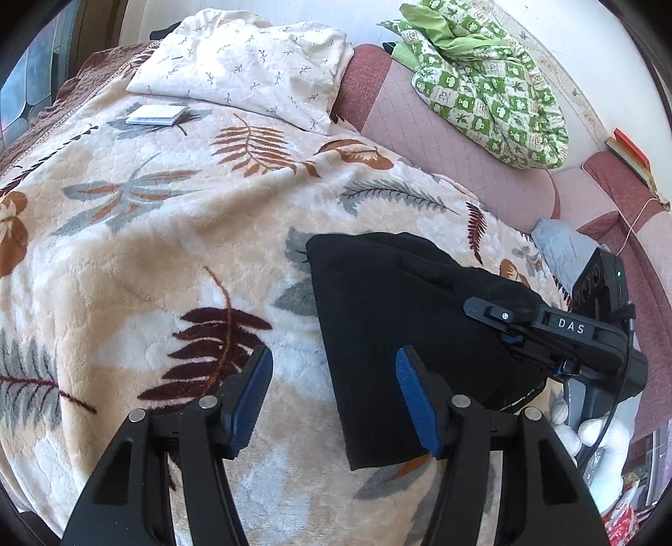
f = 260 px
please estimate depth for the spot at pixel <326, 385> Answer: roughly 0.166m
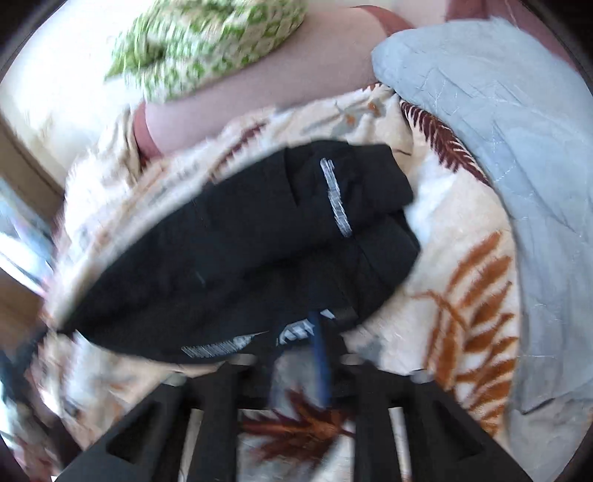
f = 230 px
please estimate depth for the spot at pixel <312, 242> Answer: roughly 0.187m
